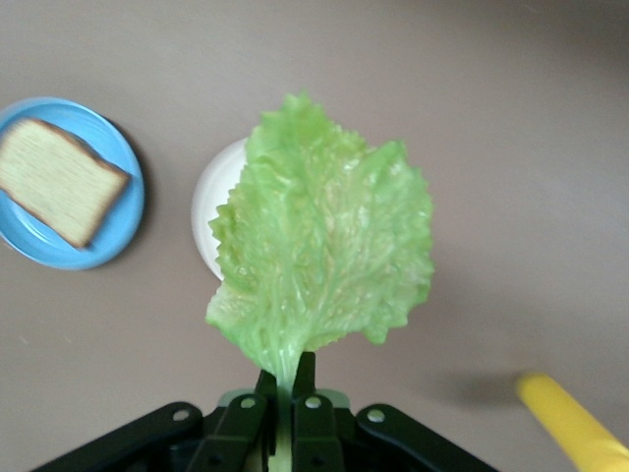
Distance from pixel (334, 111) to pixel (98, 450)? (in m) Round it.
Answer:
Around 0.41 meters, point to point.
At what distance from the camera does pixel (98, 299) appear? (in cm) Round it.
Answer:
50 centimeters from the camera.
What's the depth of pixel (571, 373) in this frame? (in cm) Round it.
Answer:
Pixel (571, 373) sits about 49 centimeters away.
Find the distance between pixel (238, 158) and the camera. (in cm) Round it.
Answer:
44 centimeters, roughly.
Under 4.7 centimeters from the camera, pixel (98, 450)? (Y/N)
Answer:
N
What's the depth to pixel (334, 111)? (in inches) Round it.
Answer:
It's roughly 18 inches from the lens.
